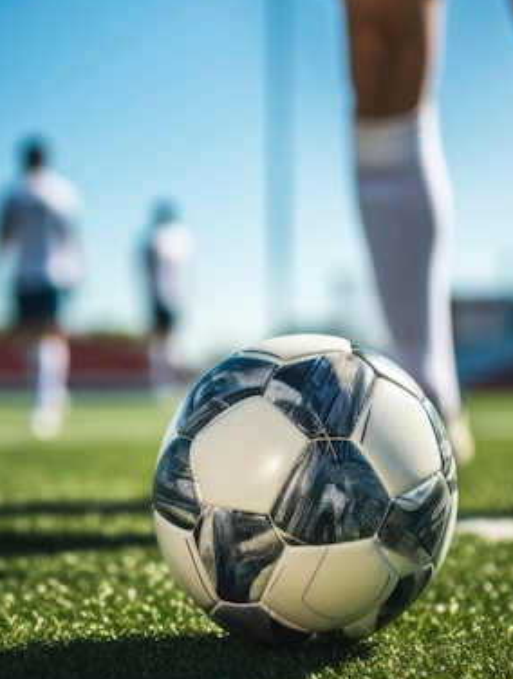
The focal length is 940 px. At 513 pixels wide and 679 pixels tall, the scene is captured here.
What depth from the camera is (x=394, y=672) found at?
1.22 meters

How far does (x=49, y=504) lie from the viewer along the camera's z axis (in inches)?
120

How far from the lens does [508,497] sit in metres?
3.07

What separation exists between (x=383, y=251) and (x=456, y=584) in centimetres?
127

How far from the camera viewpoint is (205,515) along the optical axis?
51.0 inches

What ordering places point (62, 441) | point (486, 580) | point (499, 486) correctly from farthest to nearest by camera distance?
point (62, 441), point (499, 486), point (486, 580)

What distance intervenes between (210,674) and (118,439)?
586 centimetres

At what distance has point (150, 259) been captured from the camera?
13.9 metres

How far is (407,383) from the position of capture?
4.72ft

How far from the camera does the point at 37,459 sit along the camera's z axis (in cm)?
505

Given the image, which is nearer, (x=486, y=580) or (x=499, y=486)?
(x=486, y=580)

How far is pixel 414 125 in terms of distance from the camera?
2753 millimetres

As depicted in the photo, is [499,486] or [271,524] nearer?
[271,524]

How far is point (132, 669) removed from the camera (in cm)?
121

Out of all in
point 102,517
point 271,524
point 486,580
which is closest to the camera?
point 271,524

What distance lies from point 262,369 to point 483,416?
1030 centimetres

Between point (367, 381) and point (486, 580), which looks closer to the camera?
point (367, 381)

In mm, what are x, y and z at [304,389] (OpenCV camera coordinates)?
(67, 69, 1323)

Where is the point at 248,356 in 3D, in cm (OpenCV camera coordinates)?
(-1, 3, 142)

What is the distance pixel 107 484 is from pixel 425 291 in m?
1.58

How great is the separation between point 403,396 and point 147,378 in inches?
1082

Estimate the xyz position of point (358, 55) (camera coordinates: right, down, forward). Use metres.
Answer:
(0.29, -0.82, 2.68)

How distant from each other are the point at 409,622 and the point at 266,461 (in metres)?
0.43
